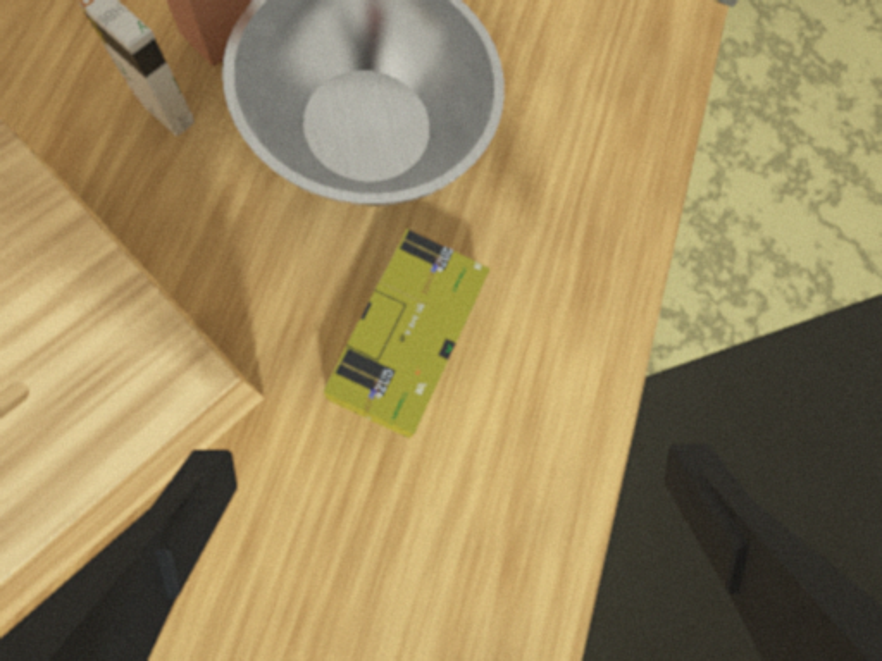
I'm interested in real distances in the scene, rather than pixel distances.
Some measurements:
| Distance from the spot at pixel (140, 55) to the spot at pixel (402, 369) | 0.13 meters |
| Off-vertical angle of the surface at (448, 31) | 29° |
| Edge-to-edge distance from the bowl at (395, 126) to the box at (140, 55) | 0.02 meters |
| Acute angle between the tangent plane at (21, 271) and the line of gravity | 90° |
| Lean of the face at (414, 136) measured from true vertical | 90° |
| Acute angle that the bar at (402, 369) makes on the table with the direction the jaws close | 65° |
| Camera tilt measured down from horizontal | 74° |
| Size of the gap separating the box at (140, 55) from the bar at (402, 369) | 0.10 meters |
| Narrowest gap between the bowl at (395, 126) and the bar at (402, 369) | 0.01 meters |
